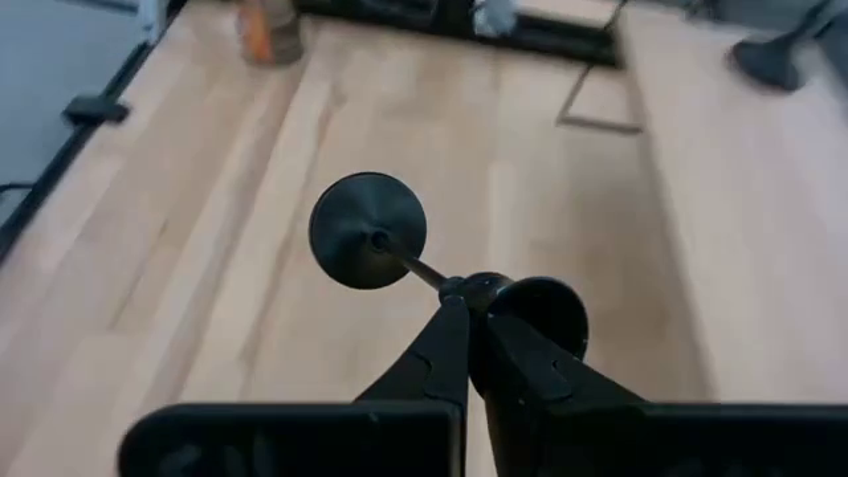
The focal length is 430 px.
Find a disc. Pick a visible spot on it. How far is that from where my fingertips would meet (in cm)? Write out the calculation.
Where the fingertips would meet: pixel (468, 315), depth ≈ 10.9 cm
Disc: pixel (369, 204), depth ≈ 18.1 cm
Forward = object depth − fingertip depth = 18.1 − 10.9 = 7.2 cm
Right of the fingertips ≈ -3.5 cm
Down from the fingertips ≈ -3.4 cm
Distance = √(forward² + right² + down²) = √(7.2² + (-3.5)² + (-3.4)²) = 8.7 cm
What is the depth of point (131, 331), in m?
0.349
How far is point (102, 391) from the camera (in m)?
0.325
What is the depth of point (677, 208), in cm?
29.6
